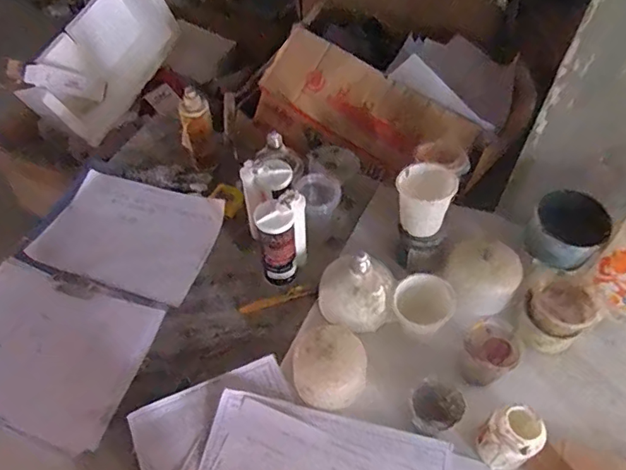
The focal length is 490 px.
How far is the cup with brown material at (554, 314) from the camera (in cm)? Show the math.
Endpoints: (519, 315), (603, 315)
Actual span ≈ 11.3 cm
Span in the image = 603 - 519 = 84 px
Depth = focal length · actual span / span in the image = 490 · 11.3 / 84 = 65.9 cm
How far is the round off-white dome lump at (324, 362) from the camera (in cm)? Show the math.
Endpoints: (328, 323), (328, 411)
Actual span ≈ 11.7 cm
Span in the image = 411 - 323 = 88 px
Depth = focal length · actual span / span in the image = 490 · 11.7 / 88 = 65.1 cm
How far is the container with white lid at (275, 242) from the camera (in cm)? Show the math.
Endpoints: (272, 199), (287, 284)
Actual span ≈ 12.7 cm
Span in the image = √((287 - 272)² + (284 - 199)²) = 86 px
Depth = focal length · actual span / span in the image = 490 · 12.7 / 86 = 72.4 cm
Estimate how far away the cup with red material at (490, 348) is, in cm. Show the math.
Endpoints: (488, 317), (488, 385)
Actual span ≈ 8.7 cm
Span in the image = 385 - 317 = 68 px
Depth = focal length · actual span / span in the image = 490 · 8.7 / 68 = 62.7 cm
